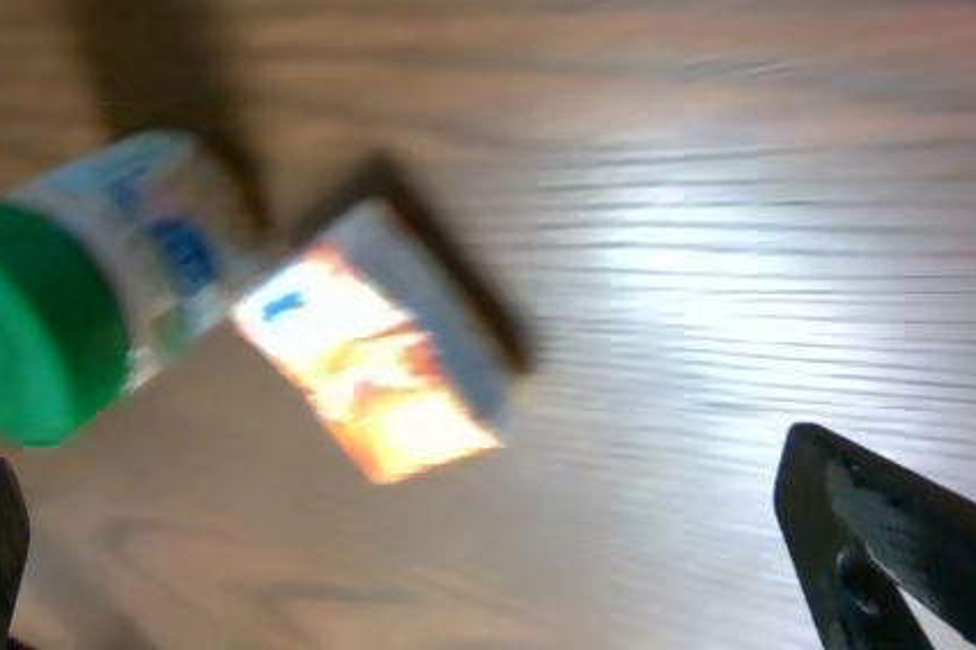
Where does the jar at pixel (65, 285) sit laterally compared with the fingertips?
left: 7.9 cm
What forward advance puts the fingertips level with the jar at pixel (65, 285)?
9.0 cm
